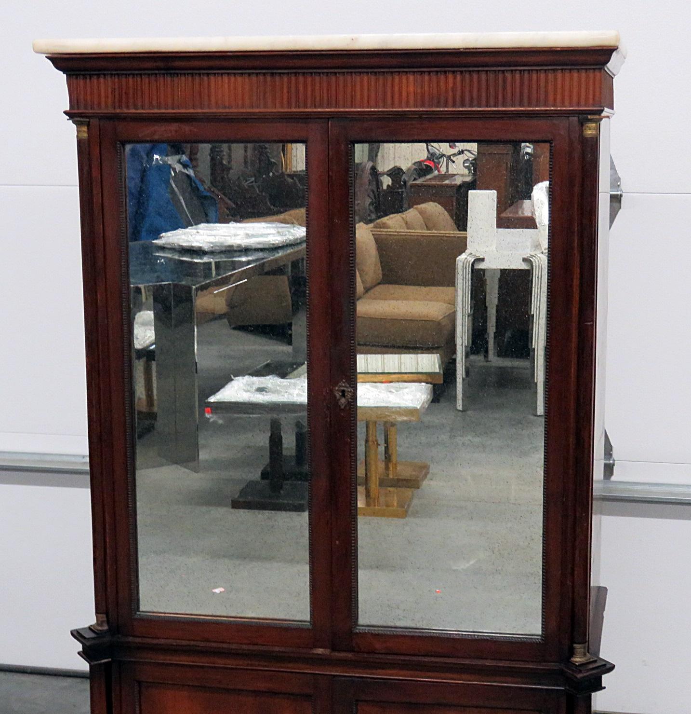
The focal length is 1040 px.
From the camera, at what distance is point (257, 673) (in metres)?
2.25

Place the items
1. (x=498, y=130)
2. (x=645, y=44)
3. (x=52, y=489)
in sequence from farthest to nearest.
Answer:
(x=52, y=489) → (x=645, y=44) → (x=498, y=130)

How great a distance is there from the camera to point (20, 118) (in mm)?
2922

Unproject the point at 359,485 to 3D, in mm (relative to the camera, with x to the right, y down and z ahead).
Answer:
(28, 264, 2152)

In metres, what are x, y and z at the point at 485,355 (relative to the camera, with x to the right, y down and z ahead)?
(0.28, 0.00, 2.04)

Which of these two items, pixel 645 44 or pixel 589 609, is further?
pixel 645 44

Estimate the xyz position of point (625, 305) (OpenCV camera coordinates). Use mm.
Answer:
(725, -134, 2701)

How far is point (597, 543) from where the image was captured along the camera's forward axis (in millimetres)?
2355

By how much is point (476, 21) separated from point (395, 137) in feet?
2.69

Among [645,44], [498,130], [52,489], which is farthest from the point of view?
[52,489]

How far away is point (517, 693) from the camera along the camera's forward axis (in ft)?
7.05

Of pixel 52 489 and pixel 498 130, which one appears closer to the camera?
pixel 498 130

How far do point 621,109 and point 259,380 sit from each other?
1.20 metres

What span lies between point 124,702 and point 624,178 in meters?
1.74

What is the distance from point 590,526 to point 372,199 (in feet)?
2.57

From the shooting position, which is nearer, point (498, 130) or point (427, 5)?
point (498, 130)

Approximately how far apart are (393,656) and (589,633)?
0.41 meters

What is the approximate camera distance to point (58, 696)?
3.05 metres

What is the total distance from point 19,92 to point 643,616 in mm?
2239

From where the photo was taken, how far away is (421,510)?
2.13 m

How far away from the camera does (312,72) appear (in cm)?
201

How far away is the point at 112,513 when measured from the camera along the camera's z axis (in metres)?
2.25

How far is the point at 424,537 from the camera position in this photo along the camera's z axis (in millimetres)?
2143
